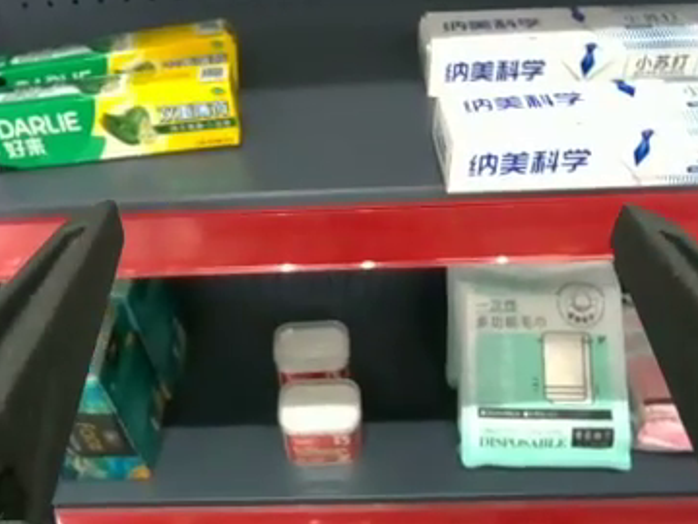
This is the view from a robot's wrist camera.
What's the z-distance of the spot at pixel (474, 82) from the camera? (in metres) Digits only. 0.448
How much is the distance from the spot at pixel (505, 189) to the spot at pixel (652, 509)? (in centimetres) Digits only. 46.1
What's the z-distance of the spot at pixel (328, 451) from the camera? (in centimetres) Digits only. 65.7
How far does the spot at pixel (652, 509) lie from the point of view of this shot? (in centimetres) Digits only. 65.7
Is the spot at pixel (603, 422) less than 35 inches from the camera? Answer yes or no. yes
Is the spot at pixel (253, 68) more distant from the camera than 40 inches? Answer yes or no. no
